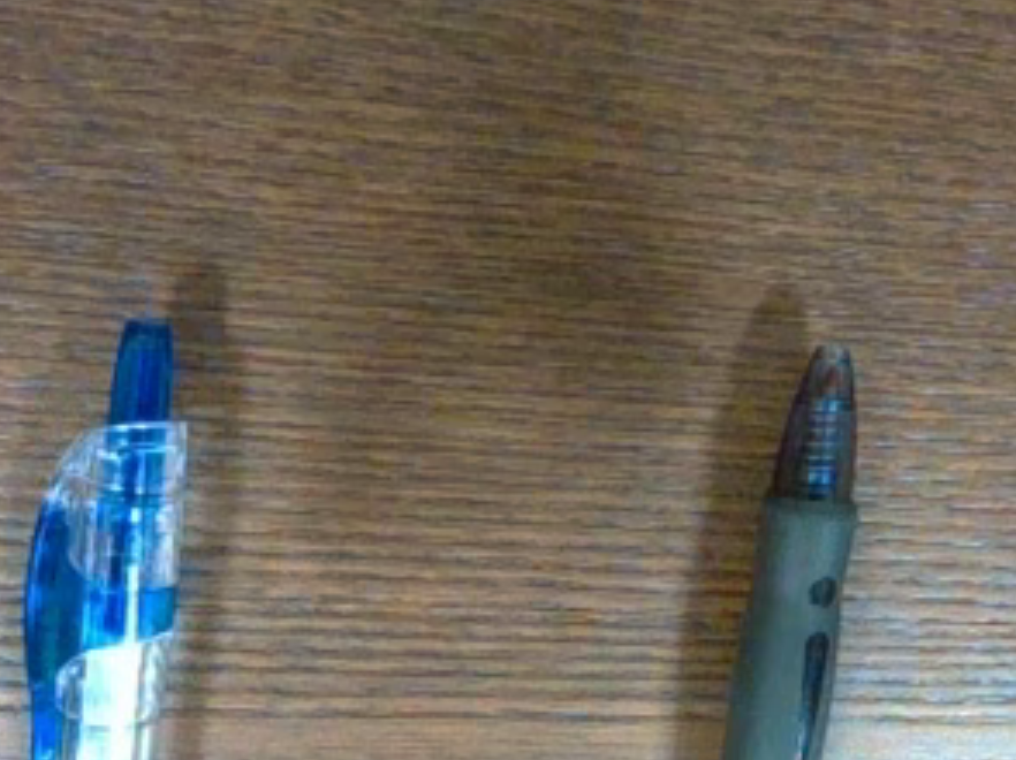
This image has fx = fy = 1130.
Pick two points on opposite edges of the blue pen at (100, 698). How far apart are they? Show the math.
Real span ≈ 1.5 cm
Edges: (28, 694), (159, 703)
Span in pixels = sqrt((159 - 28)^2 + (703 - 694)^2) = 131 px
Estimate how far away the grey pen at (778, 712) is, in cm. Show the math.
Real span ≈ 1.1 cm
Edges: (731, 706), (827, 720)
Span in pixels = sqrt((827 - 731)^2 + (720 - 706)^2) = 97 px
Depth = focal length * real span / span in pixels = 1130 * 1.1 / 97 = 12.8 cm
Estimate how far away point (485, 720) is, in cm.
13.4
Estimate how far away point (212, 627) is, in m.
0.129
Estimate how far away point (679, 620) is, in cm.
13.5
